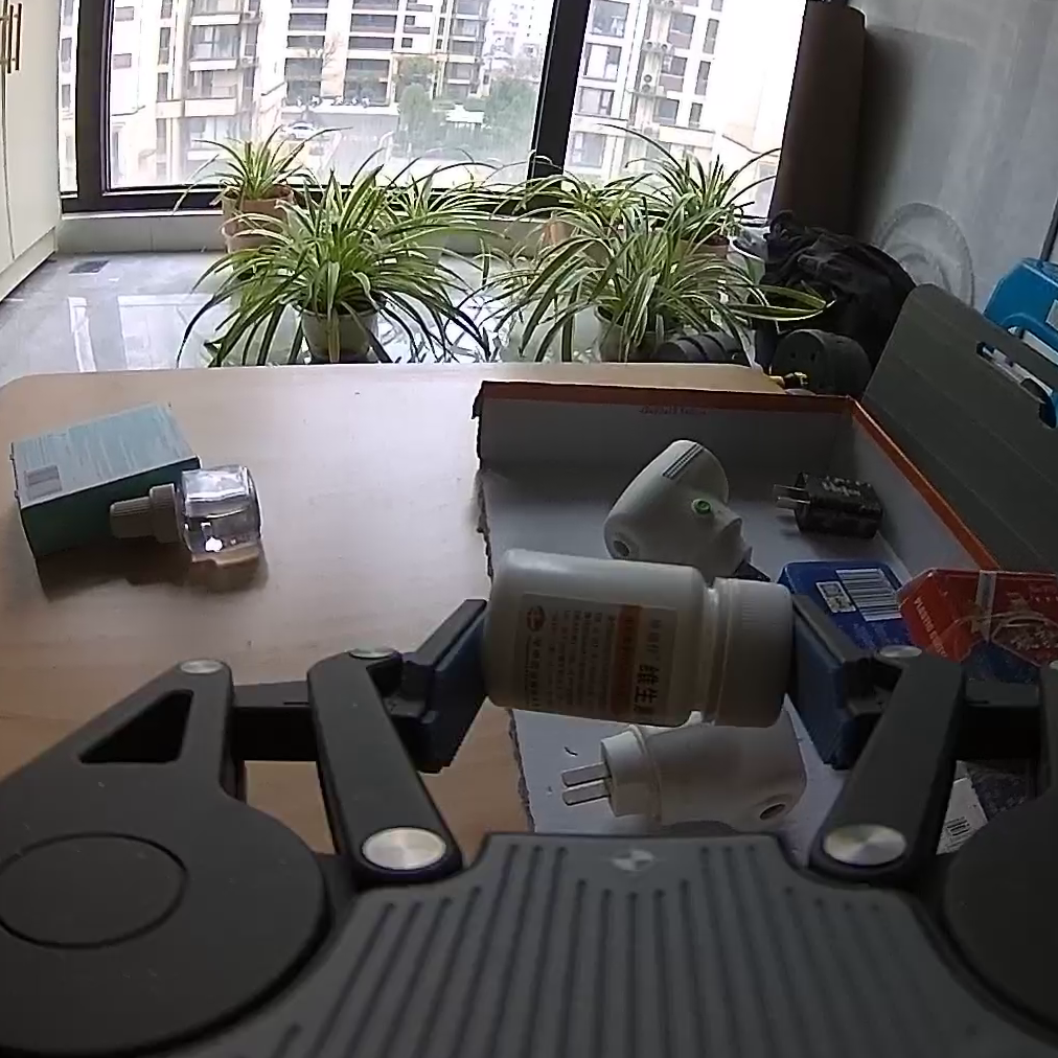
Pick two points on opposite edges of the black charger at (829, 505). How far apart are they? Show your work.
Real size ≈ 6.0 cm
Opposite edges: (776, 500), (882, 511)
Apparent size = √((882 - 776)² + (511 - 500)²) = 107 px
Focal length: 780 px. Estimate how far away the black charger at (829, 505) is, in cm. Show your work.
Depth = focal length · real size / apparent size = 780 · 6.0 / 107 = 43.7 cm
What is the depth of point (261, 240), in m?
1.387
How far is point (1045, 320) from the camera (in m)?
0.820
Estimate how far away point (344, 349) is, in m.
1.206
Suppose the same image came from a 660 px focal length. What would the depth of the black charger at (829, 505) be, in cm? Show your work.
Depth = focal length · real size / apparent size = 660 · 6.0 / 107 = 37.0 cm
